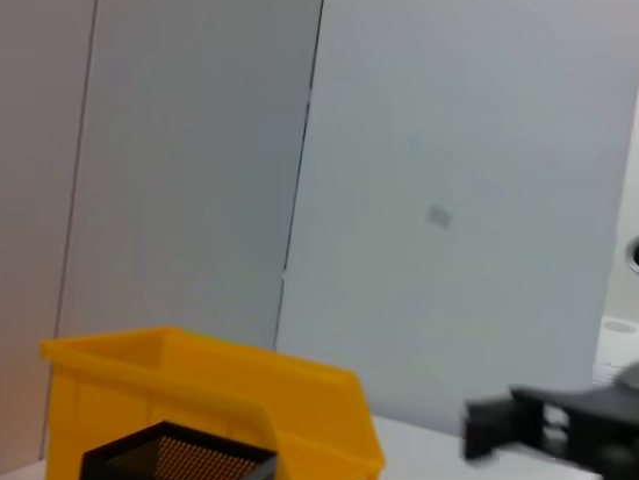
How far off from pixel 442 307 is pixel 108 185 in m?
0.455

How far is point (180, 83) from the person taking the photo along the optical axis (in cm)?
70.3

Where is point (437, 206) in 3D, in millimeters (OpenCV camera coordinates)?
(150, -43, 903)

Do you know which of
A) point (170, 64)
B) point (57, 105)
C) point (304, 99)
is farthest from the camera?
point (304, 99)

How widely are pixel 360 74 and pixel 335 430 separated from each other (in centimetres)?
54.4

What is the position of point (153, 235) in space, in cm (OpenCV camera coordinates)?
(-16.2, -0.4, 69.4)

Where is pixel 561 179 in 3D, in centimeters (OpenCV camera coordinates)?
(29.1, -7.2, 85.4)

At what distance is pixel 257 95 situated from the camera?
83.8 centimetres

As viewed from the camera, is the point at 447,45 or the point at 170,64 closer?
the point at 170,64

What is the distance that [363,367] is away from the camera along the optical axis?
931 mm

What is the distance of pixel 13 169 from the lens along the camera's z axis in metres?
0.532

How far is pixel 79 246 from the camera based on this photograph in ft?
1.985

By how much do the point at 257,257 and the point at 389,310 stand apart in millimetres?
187

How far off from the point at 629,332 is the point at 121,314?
98.61 inches

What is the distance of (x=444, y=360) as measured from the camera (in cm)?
89.4

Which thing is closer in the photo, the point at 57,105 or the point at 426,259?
the point at 57,105

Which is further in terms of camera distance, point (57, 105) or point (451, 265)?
point (451, 265)

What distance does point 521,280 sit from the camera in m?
0.866

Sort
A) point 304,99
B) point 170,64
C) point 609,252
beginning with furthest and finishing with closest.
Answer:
point 304,99 → point 609,252 → point 170,64

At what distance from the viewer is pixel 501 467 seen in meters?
0.768

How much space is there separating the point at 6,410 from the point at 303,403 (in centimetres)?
23.1

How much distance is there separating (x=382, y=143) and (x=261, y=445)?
0.579 m

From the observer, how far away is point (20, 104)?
1.744 ft
